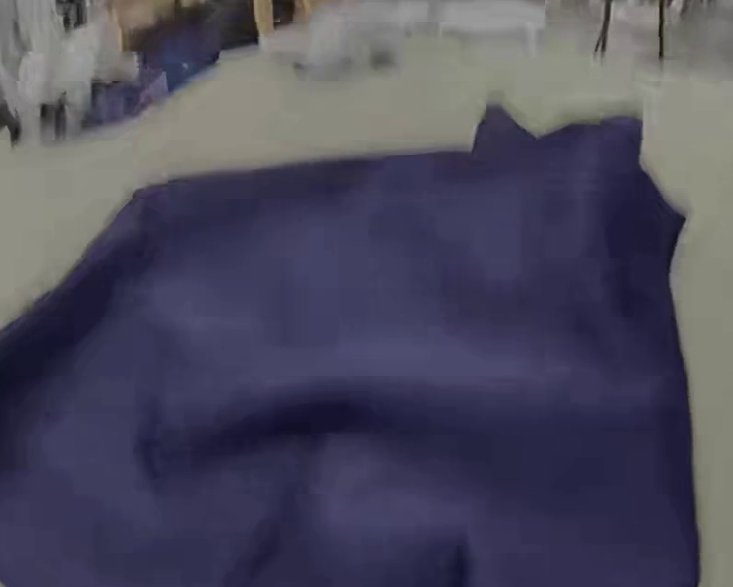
<question>Between the spot at (354, 475) and the spot at (258, 223), what's closest to the camera?</question>
<answer>the spot at (354, 475)</answer>
<question>Which is nearest the camera out of the spot at (169, 165) and the spot at (216, 456)?</question>
<answer>the spot at (216, 456)</answer>
<question>Please tell me the depth of the spot at (134, 452) as seen from the camera.</question>
<answer>28.0 cm</answer>
<question>what is distance of the spot at (643, 29) to the camera</question>
<answer>246.7 cm</answer>
<question>Tell me the distance from the camera to the spot at (593, 72).</question>
<answer>77.3 cm</answer>
<question>What's the spatial distance between the spot at (216, 456) and the spot at (134, 452)?</question>
<answer>5.8 cm</answer>
<question>I'd like to know the distance between the spot at (258, 223) and the spot at (169, 165).</question>
<answer>28.6 cm</answer>
